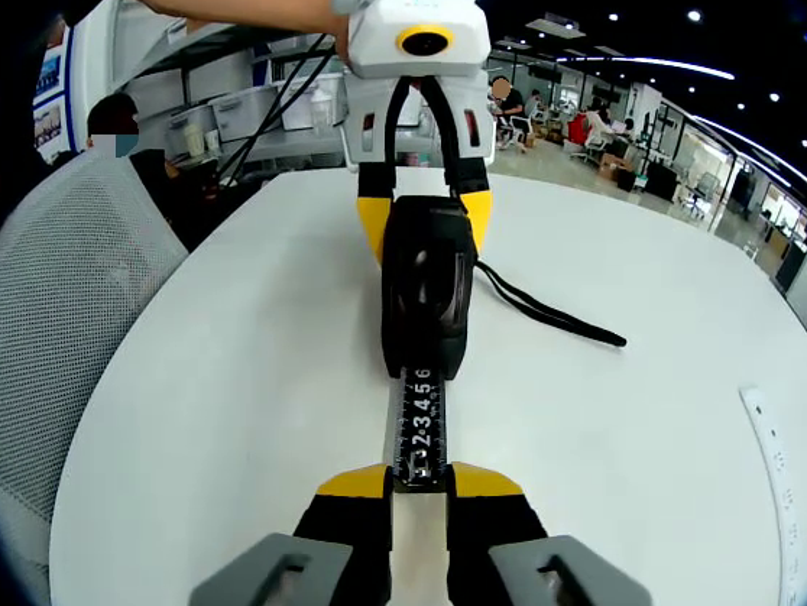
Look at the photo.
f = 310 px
Would you mind estimating how wide the tape measure at (420, 462) is?
about 21 mm
Where along the depth axis is the tape measure at (420, 462), counting from the camera?
about 119 mm
Not the pixel distance, the real one: how far is the tape measure at (420, 462) from the strap at (531, 307)?
about 151 mm
